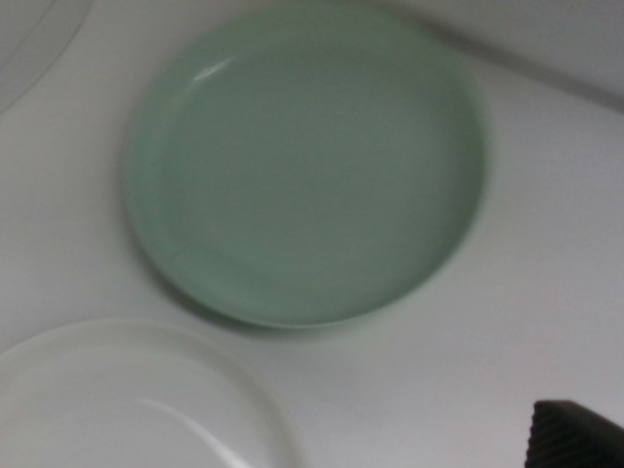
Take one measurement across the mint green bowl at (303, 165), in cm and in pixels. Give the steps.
Real size ≈ 19.6 cm
Edges: (126, 164), (483, 164)
Size in pixels = 483 - 126 = 357 px
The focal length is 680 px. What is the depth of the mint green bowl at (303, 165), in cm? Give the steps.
Depth = focal length * real size / size in pixels = 680 * 19.6 / 357 = 37.3 cm
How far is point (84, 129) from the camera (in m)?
0.402
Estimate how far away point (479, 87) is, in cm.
38.7
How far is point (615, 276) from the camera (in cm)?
34.2
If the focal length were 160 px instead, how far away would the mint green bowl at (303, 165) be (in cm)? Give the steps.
Depth = focal length * real size / size in pixels = 160 * 19.6 / 357 = 8.8 cm
